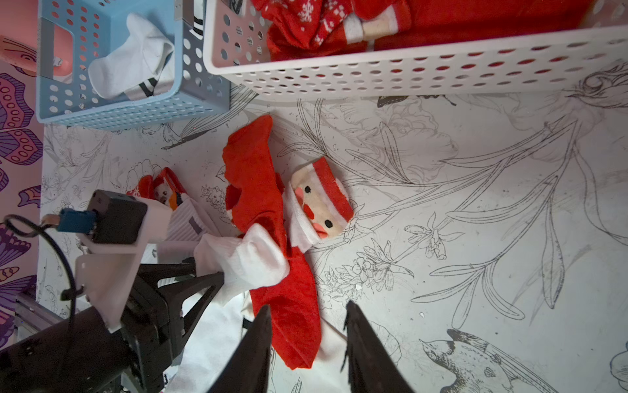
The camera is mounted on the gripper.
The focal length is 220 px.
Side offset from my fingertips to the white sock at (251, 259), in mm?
59 mm left or so.
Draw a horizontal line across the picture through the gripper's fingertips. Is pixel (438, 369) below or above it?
In the picture, pixel (438, 369) is below the gripper's fingertips.
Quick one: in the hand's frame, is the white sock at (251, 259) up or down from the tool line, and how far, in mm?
Move the gripper 67 mm down.
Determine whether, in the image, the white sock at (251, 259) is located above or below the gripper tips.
In the image, the white sock at (251, 259) is above the gripper tips.
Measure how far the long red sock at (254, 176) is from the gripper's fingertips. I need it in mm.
The gap is 152 mm.
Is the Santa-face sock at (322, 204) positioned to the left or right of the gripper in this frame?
Right, no doubt.
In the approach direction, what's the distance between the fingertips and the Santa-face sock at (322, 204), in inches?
About 4.9 in.
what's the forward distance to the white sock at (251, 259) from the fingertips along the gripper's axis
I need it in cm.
10.8 cm more.
